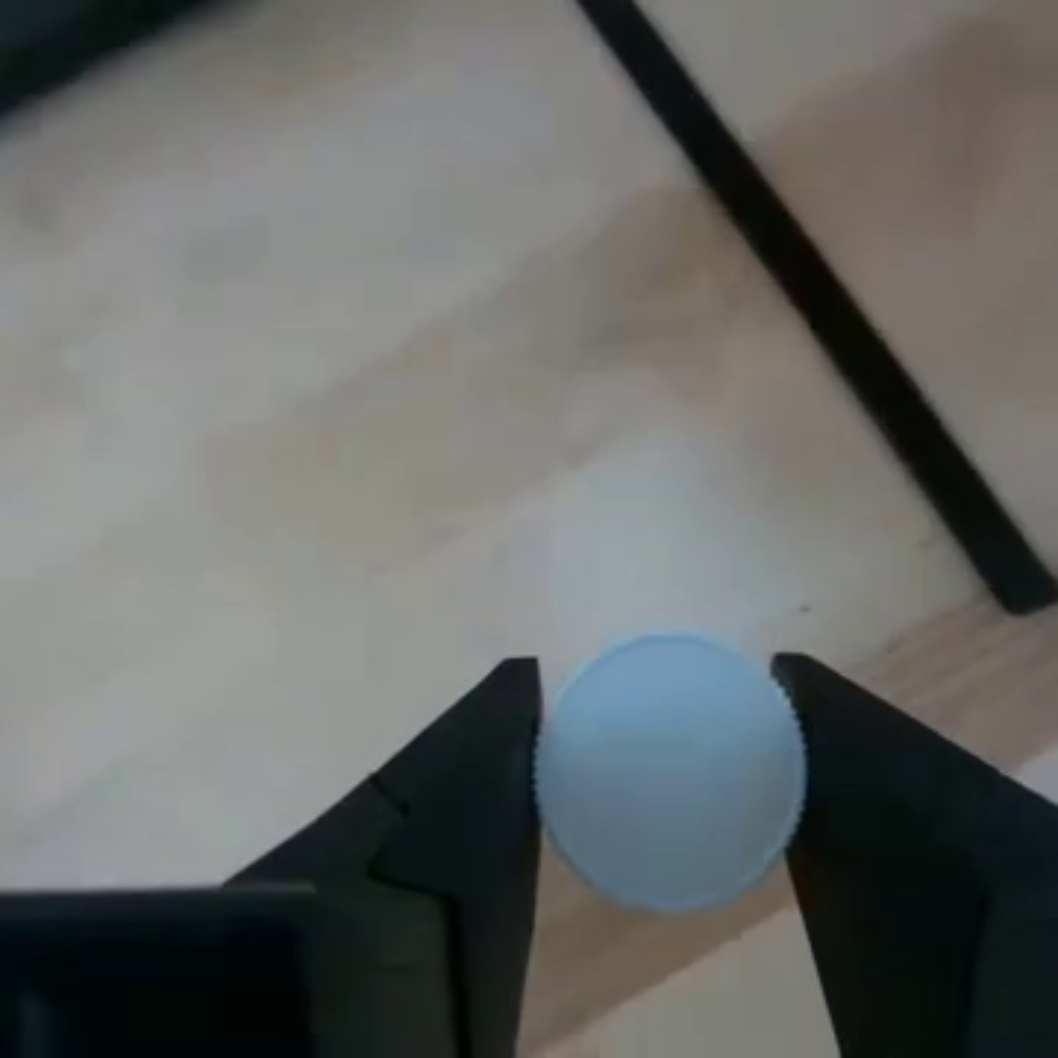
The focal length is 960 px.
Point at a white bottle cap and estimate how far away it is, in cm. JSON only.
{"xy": [674, 753], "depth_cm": 8.9}
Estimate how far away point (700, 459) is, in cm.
18.2
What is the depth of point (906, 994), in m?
0.071
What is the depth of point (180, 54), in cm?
21.4
